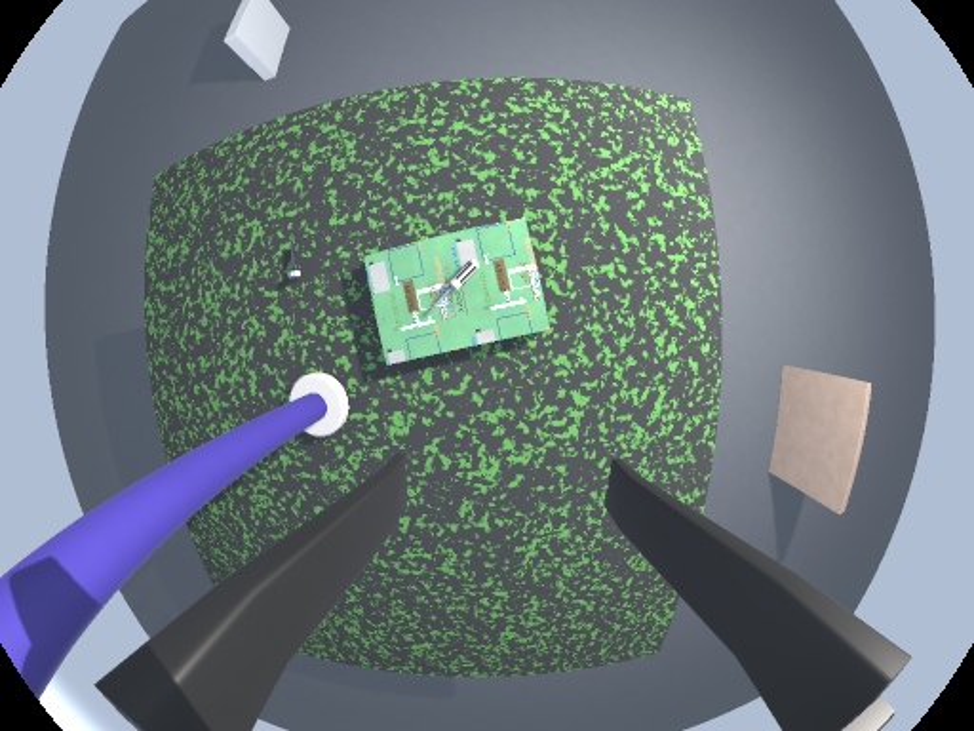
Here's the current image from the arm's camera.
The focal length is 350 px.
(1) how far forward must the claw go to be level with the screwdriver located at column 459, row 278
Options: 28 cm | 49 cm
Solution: 28 cm
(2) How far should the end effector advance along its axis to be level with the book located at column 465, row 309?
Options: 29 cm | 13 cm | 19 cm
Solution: 29 cm
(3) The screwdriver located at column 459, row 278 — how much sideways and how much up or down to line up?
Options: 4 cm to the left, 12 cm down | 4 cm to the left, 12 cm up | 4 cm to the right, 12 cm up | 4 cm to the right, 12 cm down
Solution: 4 cm to the left, 12 cm up
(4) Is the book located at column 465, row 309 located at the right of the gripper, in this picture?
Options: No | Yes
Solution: No
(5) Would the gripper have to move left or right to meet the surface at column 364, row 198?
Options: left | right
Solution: left
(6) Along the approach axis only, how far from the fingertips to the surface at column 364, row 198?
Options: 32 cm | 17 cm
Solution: 32 cm
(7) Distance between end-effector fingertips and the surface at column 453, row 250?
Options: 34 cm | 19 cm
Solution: 34 cm
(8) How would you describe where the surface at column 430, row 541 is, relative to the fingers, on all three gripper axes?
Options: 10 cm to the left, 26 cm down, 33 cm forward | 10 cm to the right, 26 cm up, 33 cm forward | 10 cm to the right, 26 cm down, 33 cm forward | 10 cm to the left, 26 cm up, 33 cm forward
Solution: 10 cm to the left, 26 cm down, 33 cm forward
